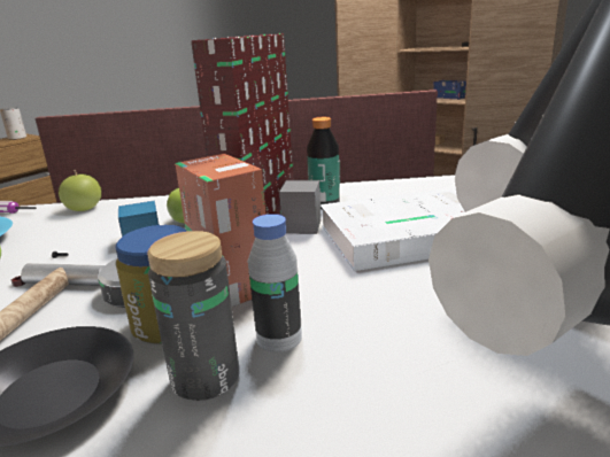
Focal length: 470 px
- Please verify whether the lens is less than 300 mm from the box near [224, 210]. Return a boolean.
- False
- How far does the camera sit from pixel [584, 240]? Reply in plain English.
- Depth: 296 mm.
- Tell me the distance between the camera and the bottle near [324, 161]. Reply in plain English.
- The camera is 781 mm from the bottle near [324, 161].
